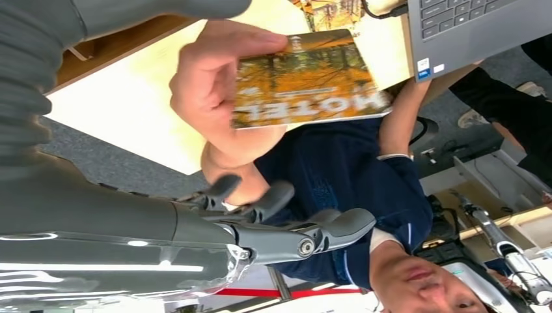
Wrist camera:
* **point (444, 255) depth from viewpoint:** 1.51 m.
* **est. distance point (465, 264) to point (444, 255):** 0.11 m.
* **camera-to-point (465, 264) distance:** 1.48 m.
